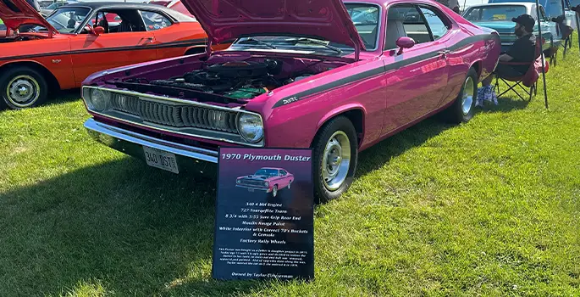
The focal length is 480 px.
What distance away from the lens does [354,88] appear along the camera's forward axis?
360 centimetres

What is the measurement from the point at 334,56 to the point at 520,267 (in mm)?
2134

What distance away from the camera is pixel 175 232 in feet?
10.9

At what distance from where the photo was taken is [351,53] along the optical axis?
3.99 m

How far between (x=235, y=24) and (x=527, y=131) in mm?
3501

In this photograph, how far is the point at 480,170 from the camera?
4.37 metres

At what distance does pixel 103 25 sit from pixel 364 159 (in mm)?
5042

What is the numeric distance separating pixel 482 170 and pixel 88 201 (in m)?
3.41

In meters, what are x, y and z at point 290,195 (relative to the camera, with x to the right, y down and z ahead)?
(0.00, 0.27, 2.76)

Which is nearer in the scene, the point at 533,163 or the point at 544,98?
the point at 533,163

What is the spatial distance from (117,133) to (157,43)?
13.8 feet

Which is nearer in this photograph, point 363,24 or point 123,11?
point 363,24

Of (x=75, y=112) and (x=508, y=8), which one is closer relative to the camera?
(x=75, y=112)

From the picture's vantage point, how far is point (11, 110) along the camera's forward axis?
645 centimetres

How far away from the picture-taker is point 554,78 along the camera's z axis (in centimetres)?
865

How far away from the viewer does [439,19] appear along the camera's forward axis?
525 cm

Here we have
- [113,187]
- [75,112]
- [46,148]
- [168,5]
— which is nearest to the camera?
[113,187]

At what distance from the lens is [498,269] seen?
2.88m

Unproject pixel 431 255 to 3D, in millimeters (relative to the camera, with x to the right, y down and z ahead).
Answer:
(894, 677, 3029)

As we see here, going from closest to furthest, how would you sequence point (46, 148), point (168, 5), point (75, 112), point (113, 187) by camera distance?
point (113, 187) < point (46, 148) < point (75, 112) < point (168, 5)

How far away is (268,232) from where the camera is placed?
2.74m

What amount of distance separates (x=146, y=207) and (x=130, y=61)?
4.17 metres

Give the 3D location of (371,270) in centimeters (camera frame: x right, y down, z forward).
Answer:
(49, 73, 287)
